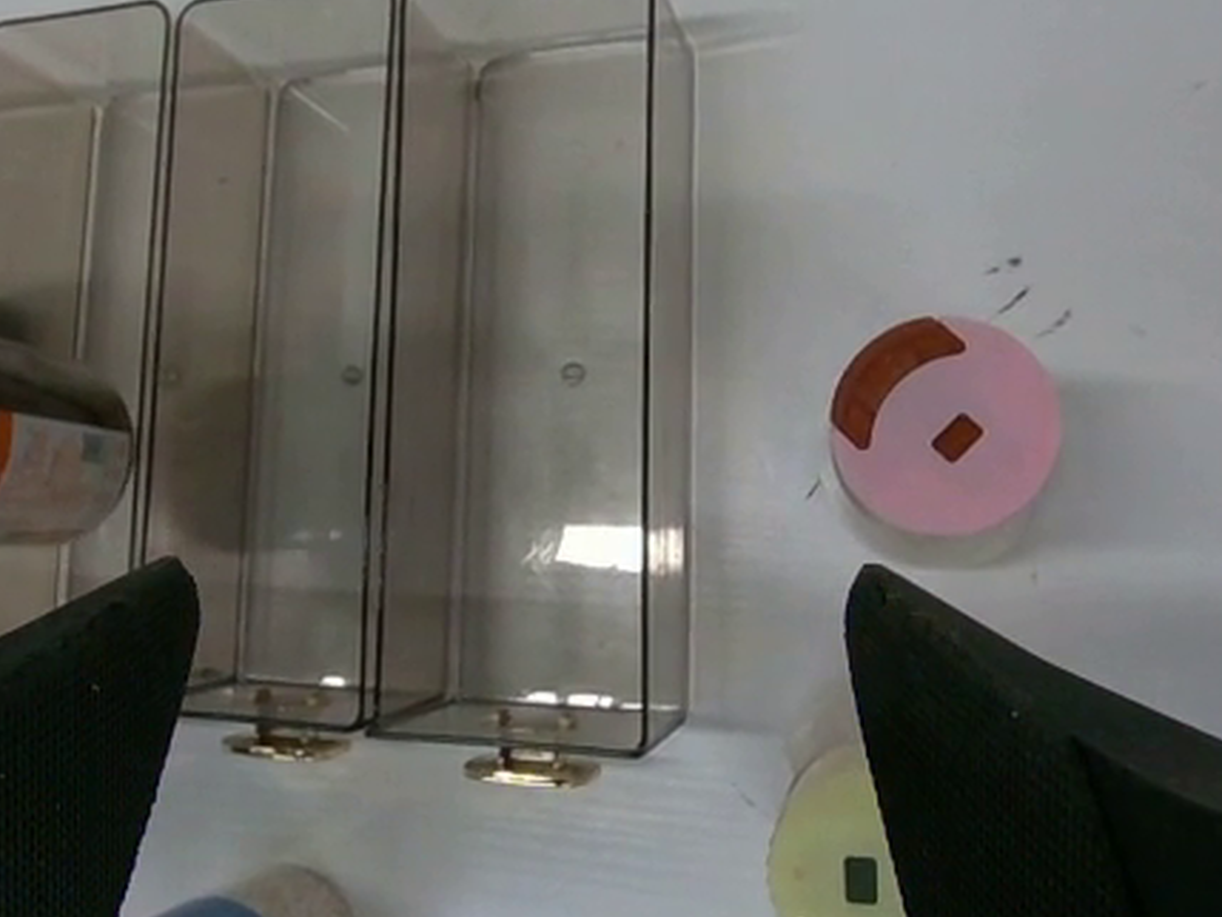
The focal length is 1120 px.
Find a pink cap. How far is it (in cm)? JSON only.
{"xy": [944, 420], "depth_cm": 23.4}
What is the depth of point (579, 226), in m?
0.376
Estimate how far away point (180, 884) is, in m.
0.395
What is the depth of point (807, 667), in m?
0.340
